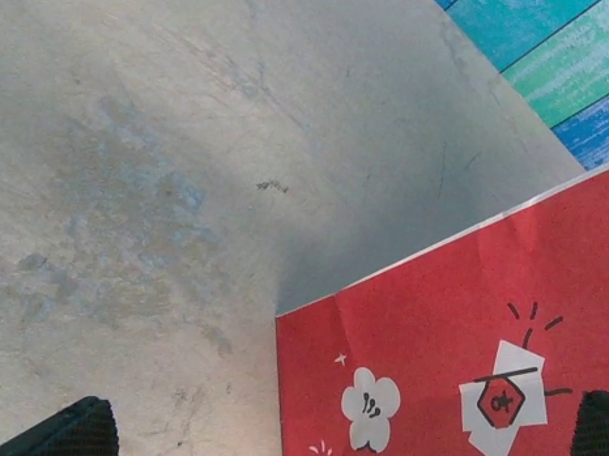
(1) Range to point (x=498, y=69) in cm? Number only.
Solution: 56.9
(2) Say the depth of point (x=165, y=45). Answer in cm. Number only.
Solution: 30.7
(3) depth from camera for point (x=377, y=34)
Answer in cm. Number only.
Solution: 43.8
